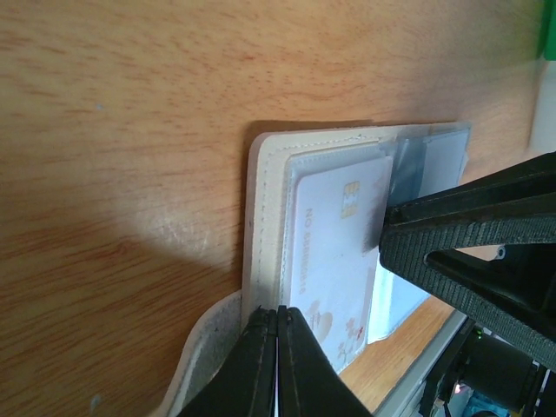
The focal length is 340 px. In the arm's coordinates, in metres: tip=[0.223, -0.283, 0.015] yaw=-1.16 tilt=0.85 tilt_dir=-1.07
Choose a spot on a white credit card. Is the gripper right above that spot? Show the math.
White credit card: pixel (340, 201)
Spot straight below the gripper: (258, 313)
Gap right in the image ~ 0.029 m
Gap up in the image ~ 0.029 m
Image right, in the arm's axes = (cos(yaw), sin(yaw)) = (cos(-1.16), sin(-1.16)) = (0.399, -0.917)
Image up, in the arm's axes = (-sin(yaw), cos(yaw)) = (0.917, 0.399)
Move = gap right * image right + gap up * image up = 0.029 * (0.399, -0.917) + 0.029 * (0.917, 0.399) = (0.038, -0.015) m
Goal = tip + move = (0.223, -0.283) + (0.038, -0.015) = (0.261, -0.298) m
Length of the move = sqrt(0.038**2 + (-0.015)**2) = 0.041 m
Lined up (within 0.02 m)? 0.041 >= 0.02, so no
